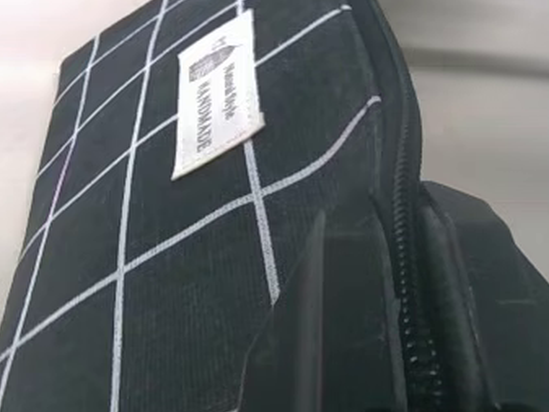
In camera coordinates, point (331, 271) has a depth of 7 cm.
In camera coordinates, point (98, 324) has a depth of 14 cm.
In camera coordinates, point (243, 56) has a depth of 16 cm.
In camera coordinates, point (217, 370) has a depth of 11 cm.
In camera coordinates, point (254, 46) has a depth of 16 cm.
In camera coordinates, point (373, 36) has a depth of 13 cm.
Along the camera's viewing axis, point (527, 52) is 23 cm out.
A string stretched from point (217, 370) to point (243, 56) would measure 9 cm.
